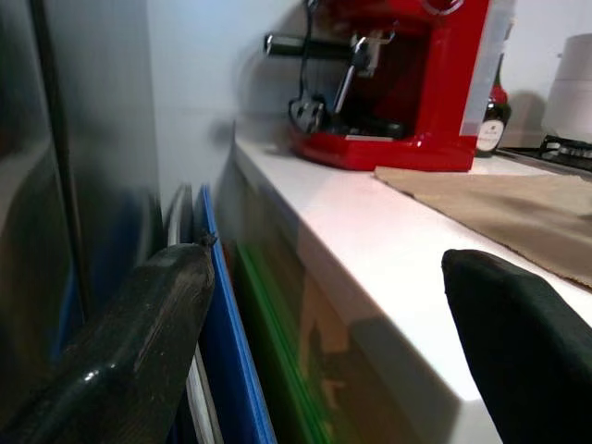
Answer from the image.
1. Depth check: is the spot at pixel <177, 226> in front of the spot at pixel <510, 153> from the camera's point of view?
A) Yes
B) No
A)
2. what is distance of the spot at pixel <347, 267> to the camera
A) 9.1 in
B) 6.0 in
A)
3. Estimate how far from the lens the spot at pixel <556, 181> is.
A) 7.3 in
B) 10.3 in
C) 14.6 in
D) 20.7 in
D)
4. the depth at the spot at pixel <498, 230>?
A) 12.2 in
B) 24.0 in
A)
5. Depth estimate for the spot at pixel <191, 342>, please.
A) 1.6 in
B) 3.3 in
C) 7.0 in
B)
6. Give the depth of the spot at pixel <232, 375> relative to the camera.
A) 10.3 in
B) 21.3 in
A)
